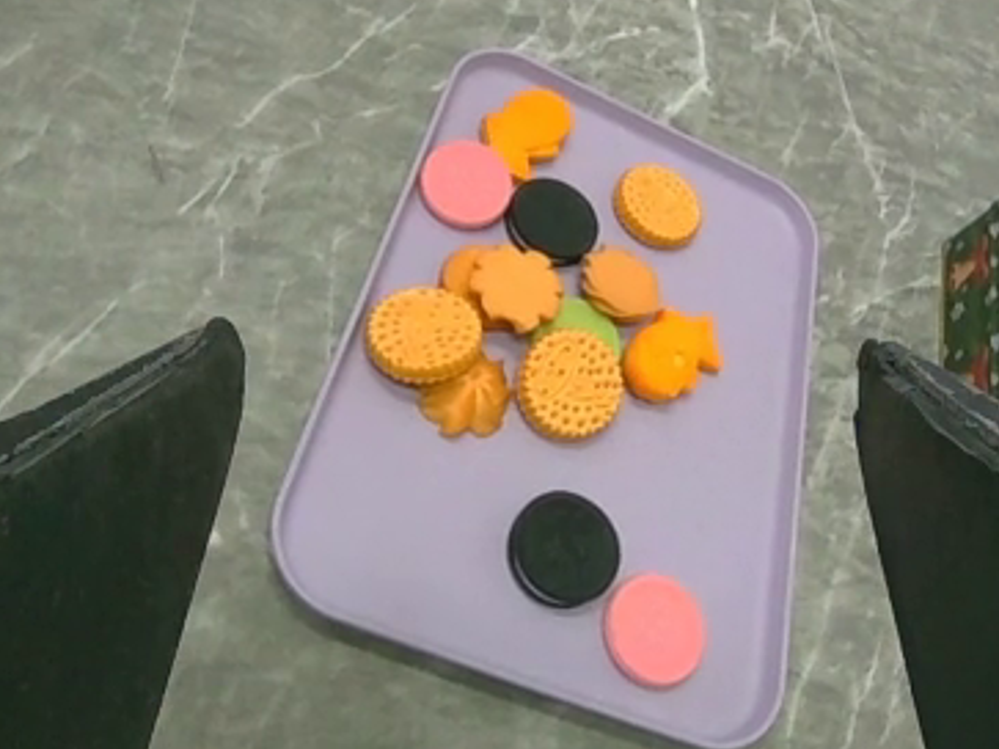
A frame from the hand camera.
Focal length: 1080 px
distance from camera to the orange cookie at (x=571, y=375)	47.1 centimeters
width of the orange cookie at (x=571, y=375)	4.6 centimeters
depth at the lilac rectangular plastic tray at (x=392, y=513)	42.3 centimeters
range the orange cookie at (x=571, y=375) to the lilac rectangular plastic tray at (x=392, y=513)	9.7 centimeters
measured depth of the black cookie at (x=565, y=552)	43.3 centimeters
